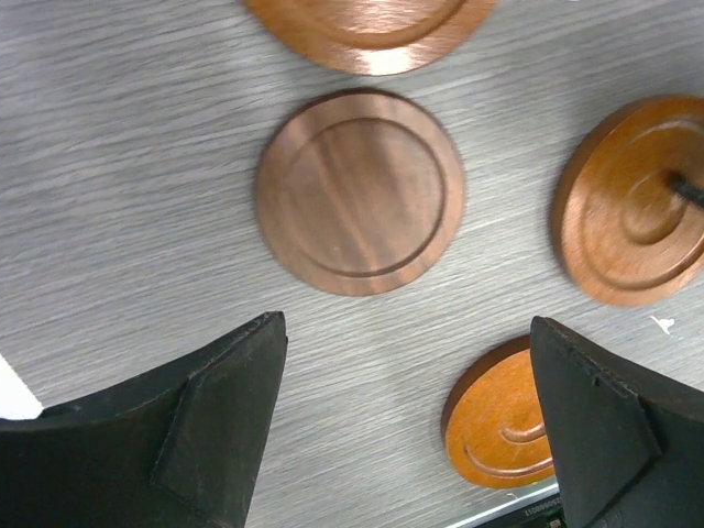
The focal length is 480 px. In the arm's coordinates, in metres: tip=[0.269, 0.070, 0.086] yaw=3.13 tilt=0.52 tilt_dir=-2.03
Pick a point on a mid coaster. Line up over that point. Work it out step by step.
Mid coaster: pixel (636, 241)
Where the gripper would land: (370, 246)
Gap right in the picture ≈ 0.139 m
Gap up in the picture ≈ -0.008 m
Picture right, in the arm's axes = (cos(yaw), sin(yaw)) = (cos(3.13), sin(3.13)) = (-1.000, 0.012)
Picture up, in the arm's axes = (-sin(yaw), cos(yaw)) = (-0.012, -1.000)
Move = gap right * picture right + gap up * picture up = 0.139 * (-1.000, 0.012) + (-0.008) * (-0.012, -1.000) = (-0.139, 0.010) m
Target = tip + move = (0.269, 0.070) + (-0.139, 0.010) = (0.130, 0.080) m
Length of the move = sqrt((-0.139)^2 + 0.010^2) = 0.139 m
Already lined up (within 0.02 m)? 0.139 >= 0.02, so no
